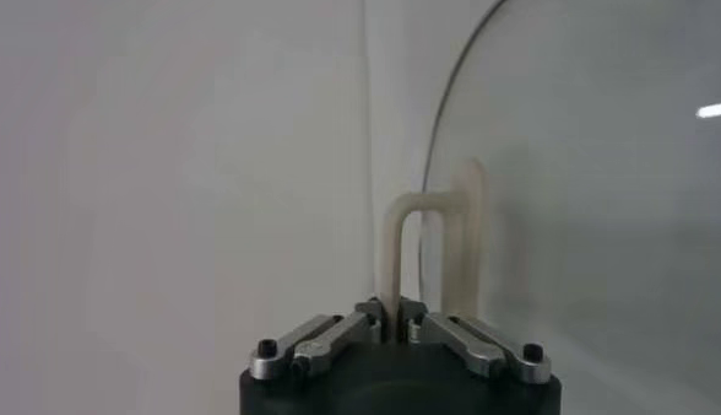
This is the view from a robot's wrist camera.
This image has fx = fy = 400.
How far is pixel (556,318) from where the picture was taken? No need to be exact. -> 8in
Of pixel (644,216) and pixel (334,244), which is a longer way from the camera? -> pixel (334,244)
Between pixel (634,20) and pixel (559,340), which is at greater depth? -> pixel (559,340)
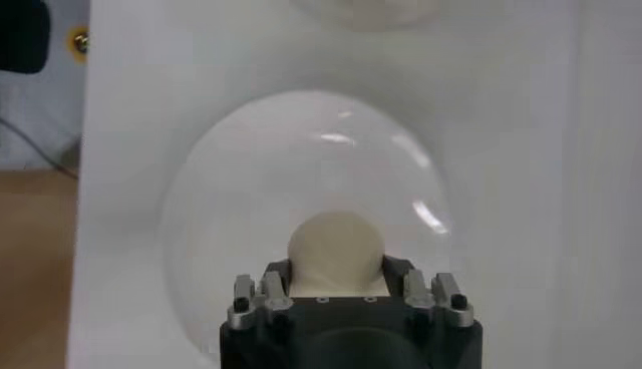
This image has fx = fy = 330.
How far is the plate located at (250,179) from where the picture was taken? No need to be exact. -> 13in
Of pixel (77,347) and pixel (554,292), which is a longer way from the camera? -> pixel (554,292)
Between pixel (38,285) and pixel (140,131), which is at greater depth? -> pixel (38,285)
